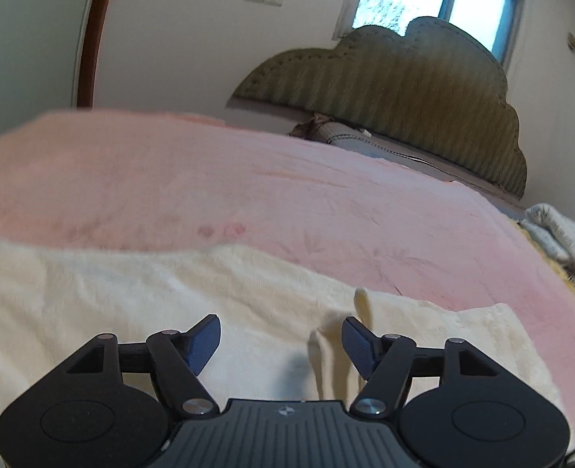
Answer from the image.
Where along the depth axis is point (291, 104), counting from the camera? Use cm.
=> 126.7
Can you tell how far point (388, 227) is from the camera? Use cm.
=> 37.9
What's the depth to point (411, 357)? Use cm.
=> 8.0
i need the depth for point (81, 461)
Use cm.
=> 3.2
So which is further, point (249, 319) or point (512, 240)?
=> point (512, 240)
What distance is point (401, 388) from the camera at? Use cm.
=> 6.6
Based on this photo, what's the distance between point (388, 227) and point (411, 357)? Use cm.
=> 31.7
